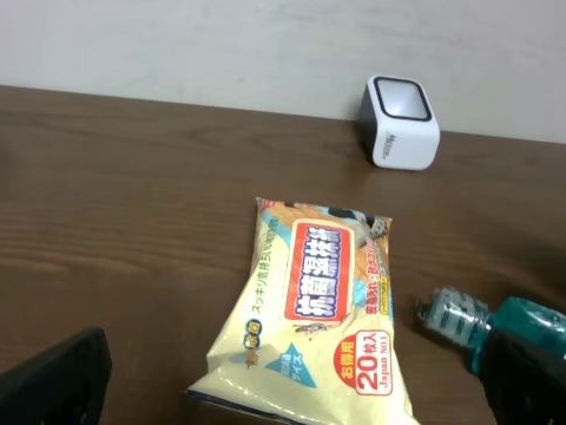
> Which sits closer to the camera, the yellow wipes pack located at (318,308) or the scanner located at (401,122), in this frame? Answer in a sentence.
Measured from the camera, the closer of the yellow wipes pack located at (318,308) and the scanner located at (401,122) is the yellow wipes pack.
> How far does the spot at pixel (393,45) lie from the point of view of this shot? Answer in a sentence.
From the viewpoint of this photo, the spot at pixel (393,45) is 524 mm away.
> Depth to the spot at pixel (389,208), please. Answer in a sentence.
The spot at pixel (389,208) appears at a camera distance of 420 mm.
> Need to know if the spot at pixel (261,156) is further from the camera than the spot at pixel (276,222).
Yes
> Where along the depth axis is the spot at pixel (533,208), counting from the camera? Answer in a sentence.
From where the picture was taken, the spot at pixel (533,208) is about 473 mm away.
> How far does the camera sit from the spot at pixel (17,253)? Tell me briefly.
The depth of the spot at pixel (17,253) is 292 mm.
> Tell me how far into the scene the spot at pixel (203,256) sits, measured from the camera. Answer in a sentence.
The spot at pixel (203,256) lies at roughly 320 mm from the camera.
